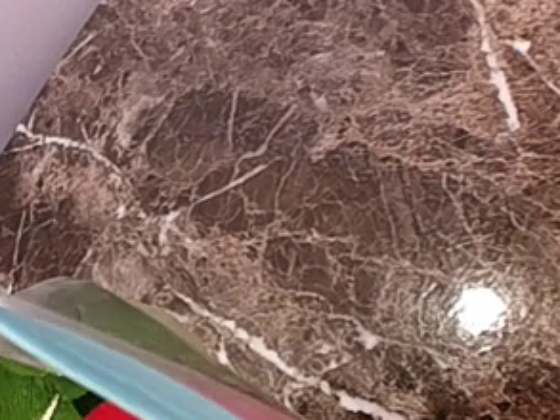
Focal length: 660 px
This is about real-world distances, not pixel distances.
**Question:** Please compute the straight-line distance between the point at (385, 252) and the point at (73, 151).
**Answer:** ~25.0 centimeters

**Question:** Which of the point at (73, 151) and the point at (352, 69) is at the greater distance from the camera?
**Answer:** The point at (73, 151)

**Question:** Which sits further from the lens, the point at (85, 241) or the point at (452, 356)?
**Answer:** The point at (85, 241)

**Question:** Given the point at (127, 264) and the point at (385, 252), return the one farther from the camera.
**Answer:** The point at (127, 264)

